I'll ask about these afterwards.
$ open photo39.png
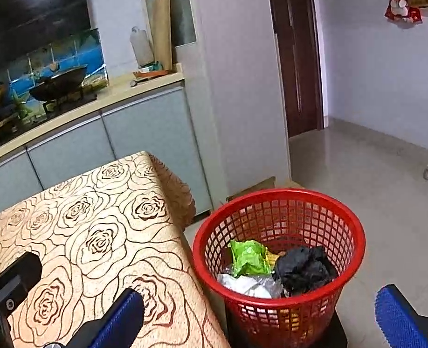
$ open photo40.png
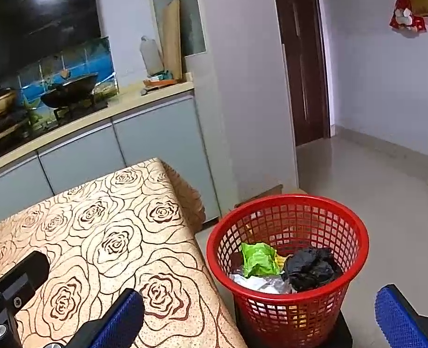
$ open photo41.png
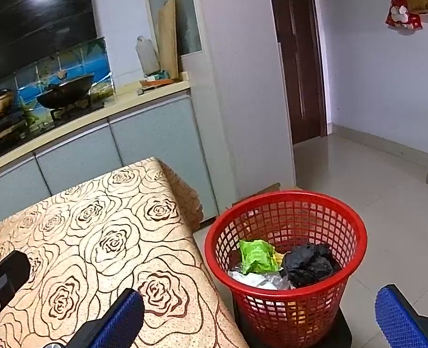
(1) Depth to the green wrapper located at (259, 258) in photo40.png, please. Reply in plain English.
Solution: Close to 38.5 cm.
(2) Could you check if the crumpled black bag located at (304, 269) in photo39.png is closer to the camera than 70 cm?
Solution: yes
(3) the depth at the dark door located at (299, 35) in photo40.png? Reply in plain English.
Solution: 204.1 cm or so.
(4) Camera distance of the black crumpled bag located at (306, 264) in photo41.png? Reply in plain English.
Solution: The depth is 31.3 cm.
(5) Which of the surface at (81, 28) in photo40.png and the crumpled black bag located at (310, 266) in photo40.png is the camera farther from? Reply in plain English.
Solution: The surface at (81, 28) in photo40.png is farther.
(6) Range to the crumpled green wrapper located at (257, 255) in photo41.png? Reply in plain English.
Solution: Around 38.6 cm.
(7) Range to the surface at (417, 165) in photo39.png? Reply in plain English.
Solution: Approximately 156.1 cm.
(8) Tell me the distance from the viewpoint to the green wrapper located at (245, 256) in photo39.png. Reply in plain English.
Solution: The depth is 37.0 cm.
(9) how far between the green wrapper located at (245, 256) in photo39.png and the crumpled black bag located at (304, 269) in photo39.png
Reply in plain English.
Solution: It's about 9.3 cm.
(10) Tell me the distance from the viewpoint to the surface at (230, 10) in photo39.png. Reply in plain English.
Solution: That's 93.2 cm.
